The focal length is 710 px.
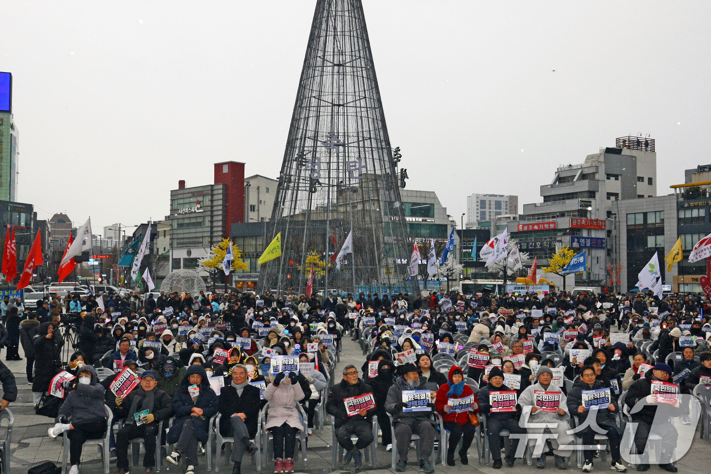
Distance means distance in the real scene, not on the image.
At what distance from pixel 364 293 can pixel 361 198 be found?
16.1 ft

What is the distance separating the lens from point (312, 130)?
36.3 m

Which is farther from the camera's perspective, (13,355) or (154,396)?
(13,355)

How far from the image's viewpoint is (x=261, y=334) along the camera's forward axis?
17.3 metres

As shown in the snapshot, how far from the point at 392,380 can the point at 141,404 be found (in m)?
3.61

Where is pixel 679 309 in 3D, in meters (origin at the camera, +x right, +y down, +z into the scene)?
(12.56, 2.80, 27.69)

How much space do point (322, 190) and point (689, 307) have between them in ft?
60.8

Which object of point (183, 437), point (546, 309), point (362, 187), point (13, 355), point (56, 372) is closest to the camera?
point (183, 437)

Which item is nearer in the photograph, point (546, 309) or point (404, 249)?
point (546, 309)

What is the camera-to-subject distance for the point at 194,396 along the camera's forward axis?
9703 mm

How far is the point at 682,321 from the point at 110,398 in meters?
16.5

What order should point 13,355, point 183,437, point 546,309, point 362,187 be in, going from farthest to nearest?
point 362,187 → point 546,309 → point 13,355 → point 183,437

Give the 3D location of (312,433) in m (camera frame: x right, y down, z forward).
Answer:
(-0.71, 3.24, 11.77)

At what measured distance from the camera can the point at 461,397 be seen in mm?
9781

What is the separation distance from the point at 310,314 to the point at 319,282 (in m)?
19.2

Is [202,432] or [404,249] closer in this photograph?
[202,432]

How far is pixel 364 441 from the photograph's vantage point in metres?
9.43

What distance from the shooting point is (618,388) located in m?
11.3

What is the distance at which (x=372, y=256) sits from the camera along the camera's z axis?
124 ft

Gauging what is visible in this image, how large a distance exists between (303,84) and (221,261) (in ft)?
151

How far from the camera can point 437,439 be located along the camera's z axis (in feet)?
32.7

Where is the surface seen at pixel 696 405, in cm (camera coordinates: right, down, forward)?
(520, 257, 1088)

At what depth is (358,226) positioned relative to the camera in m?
37.5
